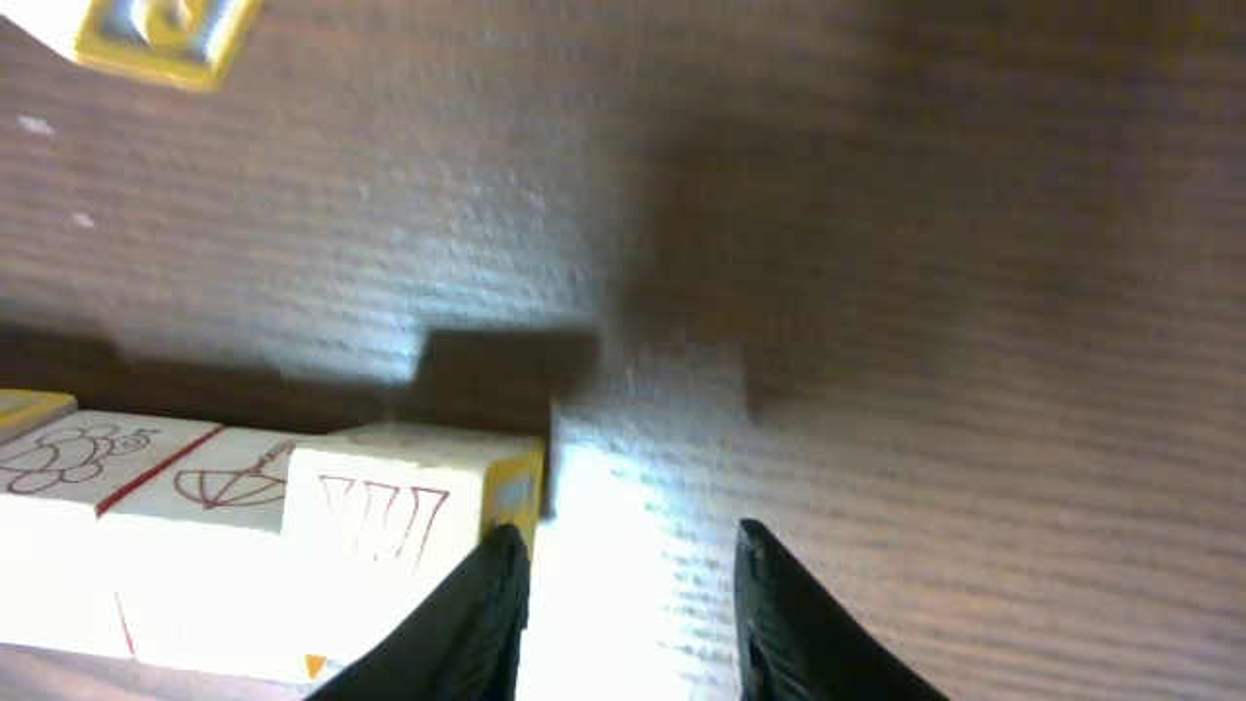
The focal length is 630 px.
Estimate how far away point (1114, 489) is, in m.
0.12
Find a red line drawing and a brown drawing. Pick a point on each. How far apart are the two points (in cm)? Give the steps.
Red line drawing: at (67, 456), depth ≈ 11.0 cm
Brown drawing: at (382, 515), depth ≈ 9.3 cm
Gap across the image ≈ 6.3 cm
Depth gap = 11.0 − 9.3 = 1.7 cm
Straight-line distance = √(gap across the image² + depth gap²) = √(6.3² + 1.7²) = 6.5 cm
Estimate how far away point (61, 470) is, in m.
0.11
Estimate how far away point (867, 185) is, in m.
0.11
